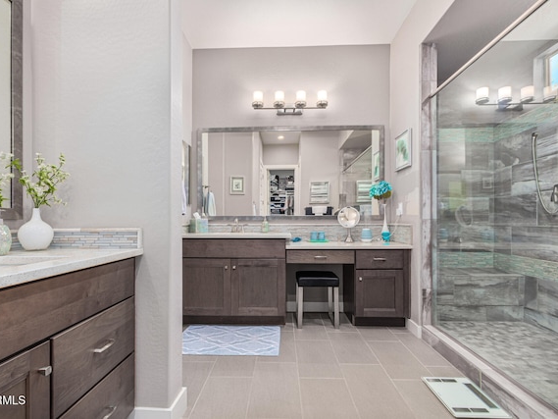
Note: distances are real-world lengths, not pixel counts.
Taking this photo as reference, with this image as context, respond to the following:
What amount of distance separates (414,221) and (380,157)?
91 centimetres

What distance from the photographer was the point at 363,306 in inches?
111

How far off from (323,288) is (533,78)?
2.61m

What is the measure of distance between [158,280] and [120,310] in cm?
21

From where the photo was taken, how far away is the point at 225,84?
3.41m

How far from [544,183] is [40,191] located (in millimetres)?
3423

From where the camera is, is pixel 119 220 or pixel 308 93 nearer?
pixel 119 220

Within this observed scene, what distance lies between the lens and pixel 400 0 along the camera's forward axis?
8.83ft

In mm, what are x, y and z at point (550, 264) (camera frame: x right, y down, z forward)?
(2211, 448, 2526)

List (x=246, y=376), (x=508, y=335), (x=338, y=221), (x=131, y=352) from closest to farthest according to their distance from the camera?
(x=131, y=352) → (x=246, y=376) → (x=508, y=335) → (x=338, y=221)

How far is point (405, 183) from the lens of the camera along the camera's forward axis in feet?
9.83

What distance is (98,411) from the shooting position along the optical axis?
1.11 meters

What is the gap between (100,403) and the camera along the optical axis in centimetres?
112

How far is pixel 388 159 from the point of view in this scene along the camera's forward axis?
3.38 metres

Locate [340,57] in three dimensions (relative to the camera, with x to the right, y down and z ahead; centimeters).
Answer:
(69, -171, 340)

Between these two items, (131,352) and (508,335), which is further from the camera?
(508,335)

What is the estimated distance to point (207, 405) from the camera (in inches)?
64.7

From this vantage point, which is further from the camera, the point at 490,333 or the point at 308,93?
the point at 308,93

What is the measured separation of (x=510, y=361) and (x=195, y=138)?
3353 mm

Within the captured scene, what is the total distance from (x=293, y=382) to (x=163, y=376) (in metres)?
0.85

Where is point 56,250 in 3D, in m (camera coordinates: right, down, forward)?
(-1.03, 0.19, 1.35)

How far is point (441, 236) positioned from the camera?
264cm

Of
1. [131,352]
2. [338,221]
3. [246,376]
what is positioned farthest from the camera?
[338,221]
